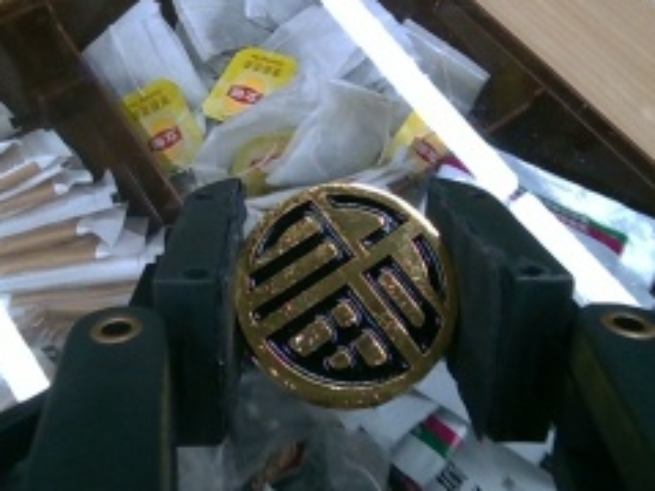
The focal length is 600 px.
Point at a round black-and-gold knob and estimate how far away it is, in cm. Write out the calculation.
Pixel: (341, 297)
Edges: (346, 185), (346, 407)
Apparent size = 407 - 185 = 222 px
Physical size ≈ 3.3 cm
Distance = focal length * physical size / apparent size = 600 * 3.3 / 222 = 8.9 cm
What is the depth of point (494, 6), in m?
0.30
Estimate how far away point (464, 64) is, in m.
0.22
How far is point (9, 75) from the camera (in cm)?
21.8
